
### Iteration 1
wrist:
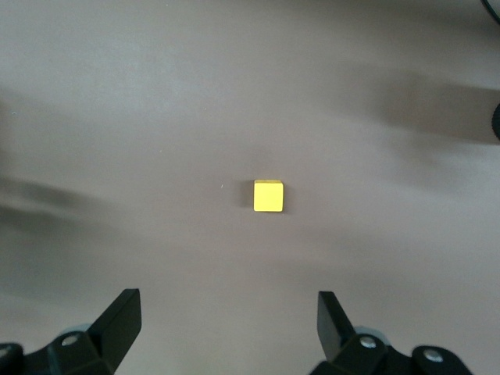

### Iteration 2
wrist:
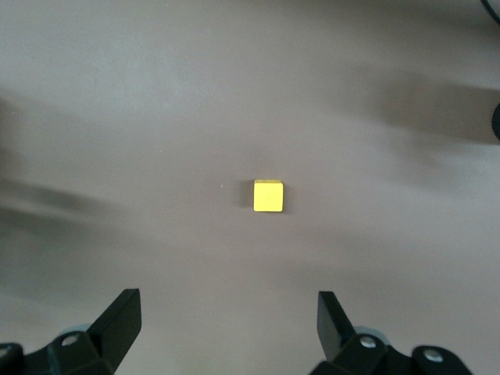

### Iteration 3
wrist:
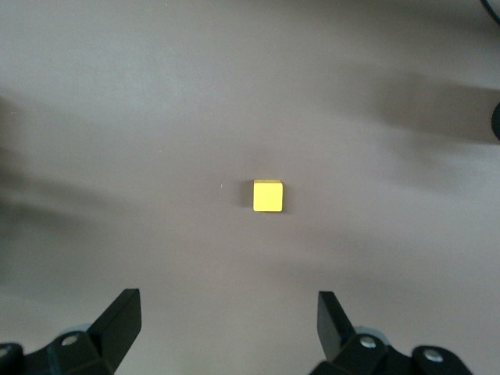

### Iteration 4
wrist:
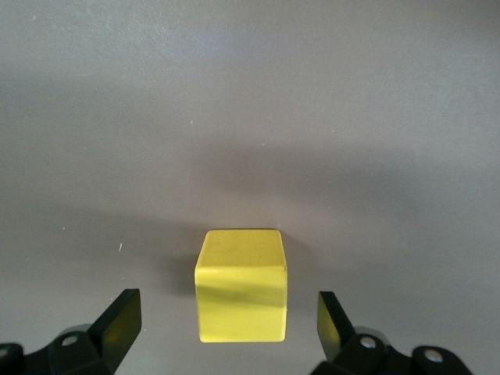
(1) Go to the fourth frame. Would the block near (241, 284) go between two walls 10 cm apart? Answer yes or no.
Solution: Yes
